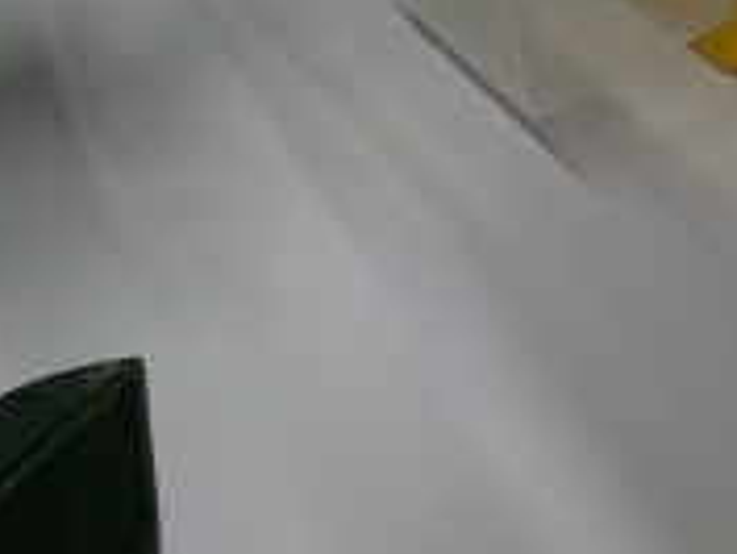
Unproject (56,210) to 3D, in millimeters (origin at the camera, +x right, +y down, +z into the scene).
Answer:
(-97, -21, 305)

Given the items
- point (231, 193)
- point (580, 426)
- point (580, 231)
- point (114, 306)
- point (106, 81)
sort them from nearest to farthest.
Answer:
1. point (580, 426)
2. point (580, 231)
3. point (114, 306)
4. point (231, 193)
5. point (106, 81)

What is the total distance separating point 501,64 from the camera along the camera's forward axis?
0.828ft

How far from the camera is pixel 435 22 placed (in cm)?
28.4

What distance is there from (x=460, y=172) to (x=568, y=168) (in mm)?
33

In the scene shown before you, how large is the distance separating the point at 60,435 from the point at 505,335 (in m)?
0.17

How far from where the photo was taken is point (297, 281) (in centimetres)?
26.1

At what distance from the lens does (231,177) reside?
0.30 meters

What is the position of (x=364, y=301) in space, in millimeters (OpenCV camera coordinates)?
(0, 7, 250)

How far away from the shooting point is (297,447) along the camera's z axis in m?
0.22

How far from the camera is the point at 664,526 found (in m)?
0.19

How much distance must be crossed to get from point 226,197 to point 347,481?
0.368 feet

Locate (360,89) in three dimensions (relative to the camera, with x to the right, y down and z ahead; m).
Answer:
(-0.002, -0.063, 0.314)

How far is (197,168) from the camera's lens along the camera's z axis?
304 millimetres

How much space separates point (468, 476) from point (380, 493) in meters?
0.02

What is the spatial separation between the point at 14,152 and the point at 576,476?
229 millimetres

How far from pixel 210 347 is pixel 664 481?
125 mm

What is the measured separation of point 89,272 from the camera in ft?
0.93

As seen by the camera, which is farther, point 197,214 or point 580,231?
point 197,214

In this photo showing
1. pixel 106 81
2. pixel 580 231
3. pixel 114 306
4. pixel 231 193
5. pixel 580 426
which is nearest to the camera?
pixel 580 426

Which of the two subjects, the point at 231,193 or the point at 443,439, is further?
the point at 231,193

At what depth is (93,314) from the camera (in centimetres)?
27.0

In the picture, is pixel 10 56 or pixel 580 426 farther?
pixel 10 56
